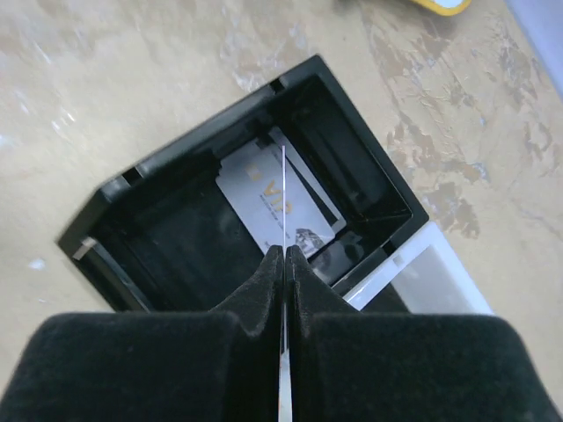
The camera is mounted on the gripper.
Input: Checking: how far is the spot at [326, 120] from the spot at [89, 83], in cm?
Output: About 16.4 cm
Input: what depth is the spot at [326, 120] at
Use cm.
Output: About 21.6 cm
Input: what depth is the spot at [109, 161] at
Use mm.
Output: About 233 mm
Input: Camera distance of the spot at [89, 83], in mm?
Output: About 233 mm
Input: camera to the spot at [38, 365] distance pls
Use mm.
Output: About 31 mm
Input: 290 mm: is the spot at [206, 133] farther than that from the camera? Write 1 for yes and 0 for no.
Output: 0
